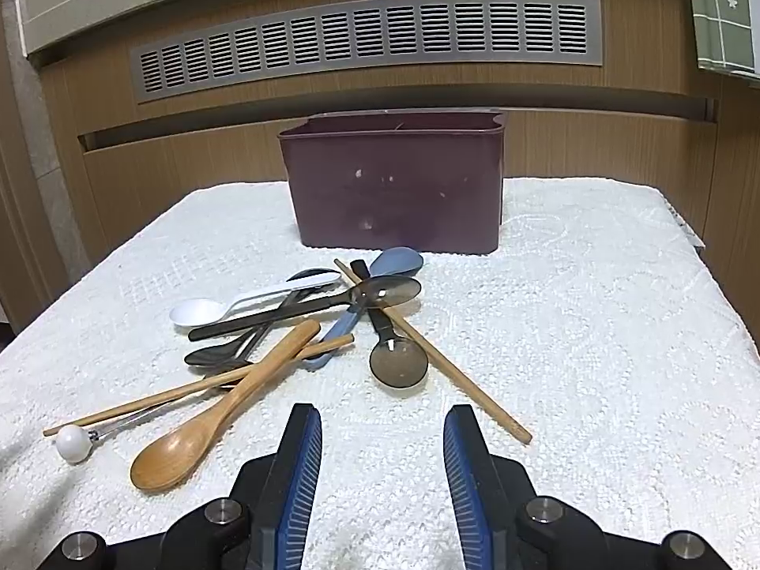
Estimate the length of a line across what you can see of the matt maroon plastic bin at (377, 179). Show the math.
True size ≈ 17.8 cm
Opposite edges: (288, 179), (502, 183)
Apparent size = sqrt((502 - 288)^2 + (183 - 179)^2) = 214 px
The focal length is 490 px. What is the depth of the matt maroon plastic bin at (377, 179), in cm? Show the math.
Distance = focal length * true size / apparent size = 490 * 17.8 / 214 = 40.8 cm
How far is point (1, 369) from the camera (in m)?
0.306
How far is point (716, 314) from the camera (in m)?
0.286
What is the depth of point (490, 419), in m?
0.242
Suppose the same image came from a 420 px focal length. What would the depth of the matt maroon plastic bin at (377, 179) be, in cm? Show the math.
Distance = focal length * true size / apparent size = 420 * 17.8 / 214 = 34.9 cm
